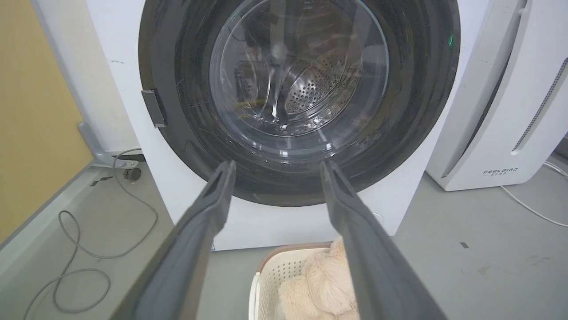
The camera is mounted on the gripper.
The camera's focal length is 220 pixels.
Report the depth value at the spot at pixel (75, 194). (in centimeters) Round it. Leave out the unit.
88
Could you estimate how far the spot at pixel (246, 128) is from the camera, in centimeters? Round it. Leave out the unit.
44
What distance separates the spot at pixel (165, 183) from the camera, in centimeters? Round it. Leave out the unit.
47
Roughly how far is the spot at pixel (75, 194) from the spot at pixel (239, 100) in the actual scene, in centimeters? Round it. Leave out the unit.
95
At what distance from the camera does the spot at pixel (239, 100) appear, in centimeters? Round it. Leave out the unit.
42
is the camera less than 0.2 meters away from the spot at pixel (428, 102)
no
